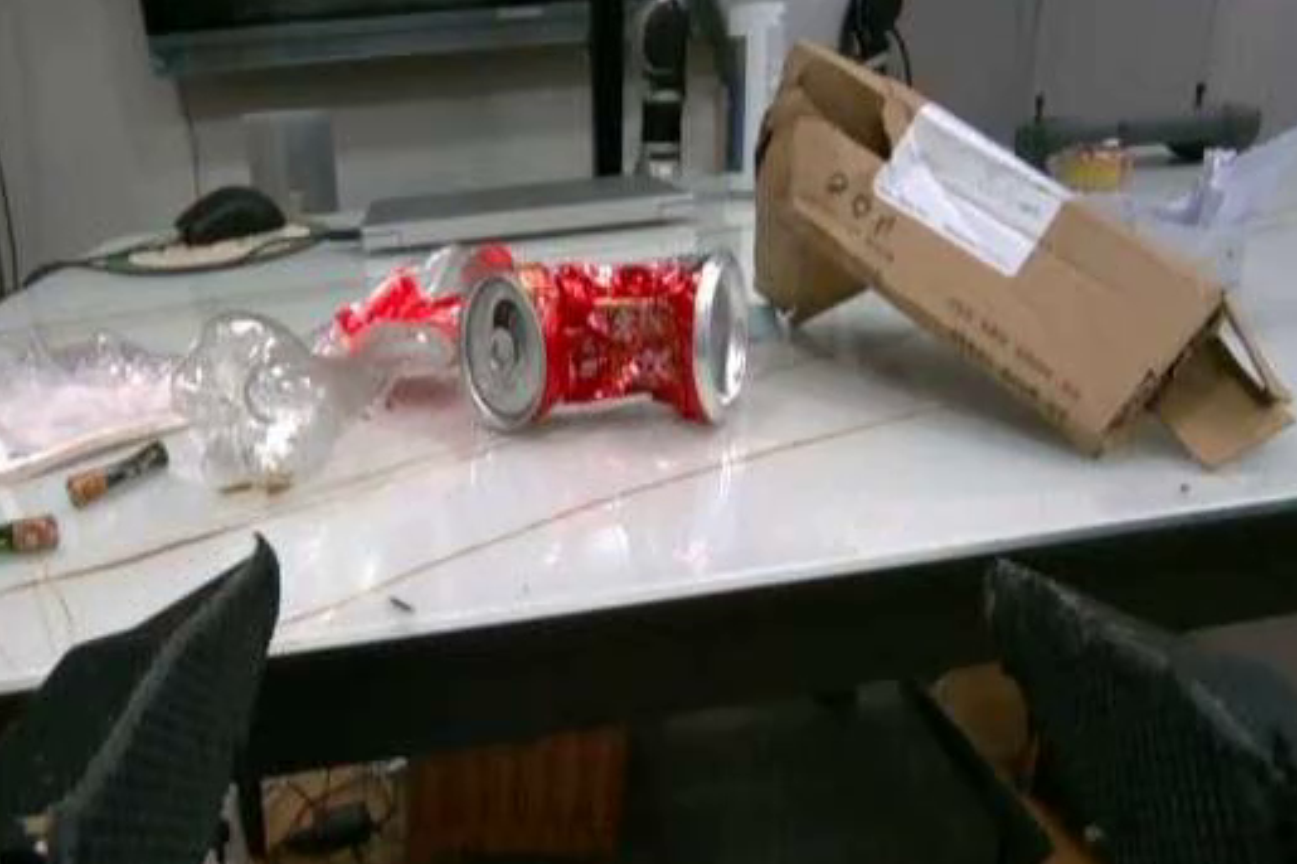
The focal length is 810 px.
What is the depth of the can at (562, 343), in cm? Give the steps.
Physical size ≈ 13.0 cm
Opposite edges: (462, 347), (746, 336)
Apparent size = √((746 - 462)² + (347 - 336)²) = 284 px
Depth = focal length × physical size / apparent size = 810 × 13.0 / 284 = 37.1 cm
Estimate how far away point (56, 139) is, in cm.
236.0
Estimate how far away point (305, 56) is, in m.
2.265
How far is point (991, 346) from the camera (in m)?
0.333
